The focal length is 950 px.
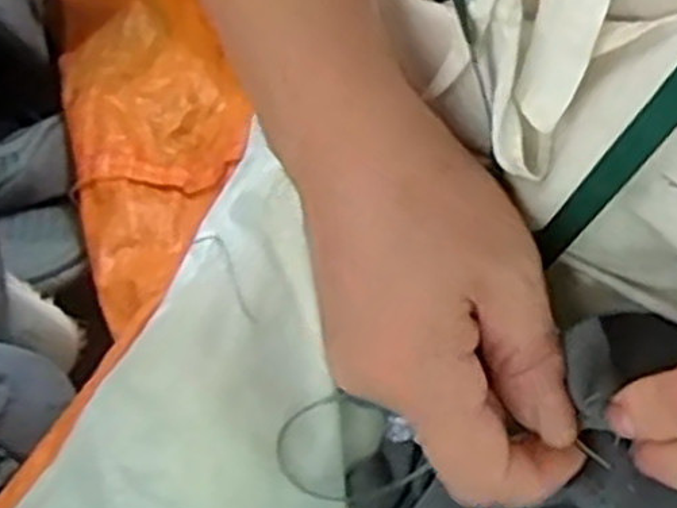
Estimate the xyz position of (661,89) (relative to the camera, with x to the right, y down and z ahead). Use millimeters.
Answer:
(79, -40, 224)

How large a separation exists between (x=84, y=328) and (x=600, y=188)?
1.659 ft

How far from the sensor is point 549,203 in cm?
28.6

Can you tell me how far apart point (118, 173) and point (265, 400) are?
0.41 metres

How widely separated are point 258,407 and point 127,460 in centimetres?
5.0

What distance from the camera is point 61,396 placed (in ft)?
2.04

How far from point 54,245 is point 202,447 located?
0.41 metres

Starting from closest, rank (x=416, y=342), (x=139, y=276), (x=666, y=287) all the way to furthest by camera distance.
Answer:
(x=416, y=342) < (x=666, y=287) < (x=139, y=276)

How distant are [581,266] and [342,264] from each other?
8.5cm

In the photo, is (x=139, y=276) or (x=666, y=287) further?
(x=139, y=276)

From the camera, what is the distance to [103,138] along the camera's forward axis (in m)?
0.75

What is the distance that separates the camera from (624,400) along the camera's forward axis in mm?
274

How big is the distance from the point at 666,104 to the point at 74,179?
1.960 ft

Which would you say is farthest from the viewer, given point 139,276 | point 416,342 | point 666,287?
point 139,276

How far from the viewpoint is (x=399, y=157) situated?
27.9 cm

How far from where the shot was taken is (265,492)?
338 millimetres

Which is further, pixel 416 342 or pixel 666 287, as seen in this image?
pixel 666 287

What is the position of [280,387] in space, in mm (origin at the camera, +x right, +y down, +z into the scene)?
(-20, 49, 356)

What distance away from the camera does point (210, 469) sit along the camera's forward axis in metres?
0.34

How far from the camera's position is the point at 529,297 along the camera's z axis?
28.5 cm

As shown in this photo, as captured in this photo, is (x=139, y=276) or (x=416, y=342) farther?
(x=139, y=276)

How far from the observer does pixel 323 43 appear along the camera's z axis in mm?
294

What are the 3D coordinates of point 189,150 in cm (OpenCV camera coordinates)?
(-11.5, -8.2, 76.8)
